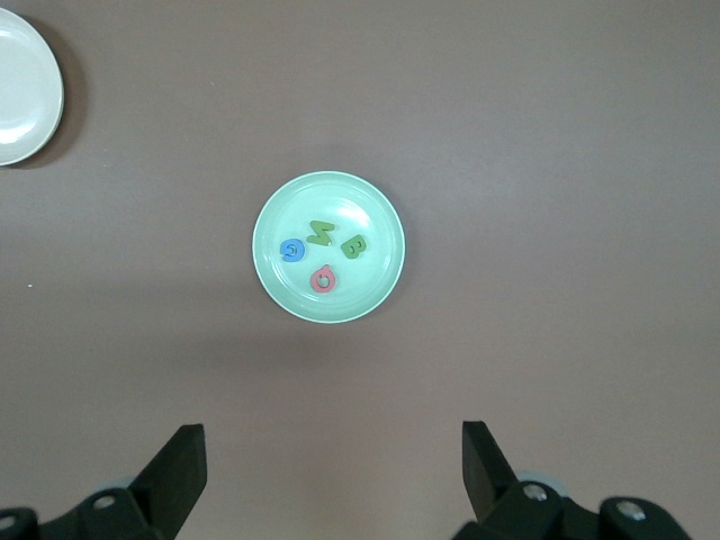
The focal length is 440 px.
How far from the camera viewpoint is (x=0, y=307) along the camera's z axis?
0.61 m

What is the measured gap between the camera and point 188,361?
61.4 cm

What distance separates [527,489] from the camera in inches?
4.11

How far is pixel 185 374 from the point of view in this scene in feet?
2.02

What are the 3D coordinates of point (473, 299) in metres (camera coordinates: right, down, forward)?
(0.152, 0.038, 0.597)

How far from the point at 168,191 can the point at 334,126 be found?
24.2 cm

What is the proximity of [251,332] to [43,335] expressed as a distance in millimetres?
300

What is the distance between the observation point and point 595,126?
1.869 ft

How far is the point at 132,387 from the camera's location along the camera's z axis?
24.37 inches

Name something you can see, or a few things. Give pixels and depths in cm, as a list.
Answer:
- pale green plate [371, 287]: 58.7 cm

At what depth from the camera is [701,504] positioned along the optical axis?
622 mm

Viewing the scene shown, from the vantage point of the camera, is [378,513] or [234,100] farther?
[378,513]

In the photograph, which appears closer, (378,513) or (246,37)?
(246,37)

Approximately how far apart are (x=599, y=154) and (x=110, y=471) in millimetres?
820

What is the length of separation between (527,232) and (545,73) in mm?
207

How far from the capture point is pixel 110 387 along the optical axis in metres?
0.62

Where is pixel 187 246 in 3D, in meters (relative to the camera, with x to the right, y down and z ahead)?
(-0.241, -0.034, 0.596)
